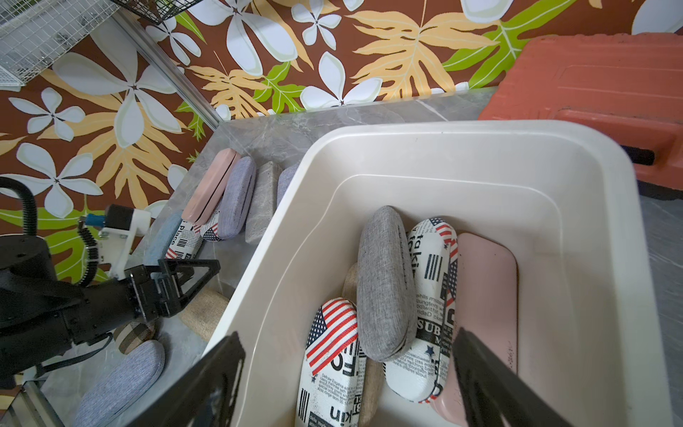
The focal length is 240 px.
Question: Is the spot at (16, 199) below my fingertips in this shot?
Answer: No

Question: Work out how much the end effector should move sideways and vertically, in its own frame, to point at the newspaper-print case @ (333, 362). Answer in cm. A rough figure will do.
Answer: 1 cm to the left, 13 cm down

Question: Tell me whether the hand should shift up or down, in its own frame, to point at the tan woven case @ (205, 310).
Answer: Down

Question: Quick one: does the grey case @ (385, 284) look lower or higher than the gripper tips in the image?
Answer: Higher

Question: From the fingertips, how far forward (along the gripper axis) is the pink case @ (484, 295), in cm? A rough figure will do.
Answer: Around 12 cm

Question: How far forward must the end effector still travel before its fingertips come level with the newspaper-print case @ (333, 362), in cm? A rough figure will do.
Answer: Around 8 cm

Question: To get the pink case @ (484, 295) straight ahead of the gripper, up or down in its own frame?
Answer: Down

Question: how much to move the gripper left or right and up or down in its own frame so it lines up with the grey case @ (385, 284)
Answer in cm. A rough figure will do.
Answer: 4 cm to the right, 6 cm down

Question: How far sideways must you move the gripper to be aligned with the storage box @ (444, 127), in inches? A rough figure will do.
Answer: 3 in to the right

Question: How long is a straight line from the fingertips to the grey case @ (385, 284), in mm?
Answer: Around 121 mm

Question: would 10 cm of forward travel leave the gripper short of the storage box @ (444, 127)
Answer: Yes

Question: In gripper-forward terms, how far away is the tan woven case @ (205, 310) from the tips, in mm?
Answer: Around 214 mm

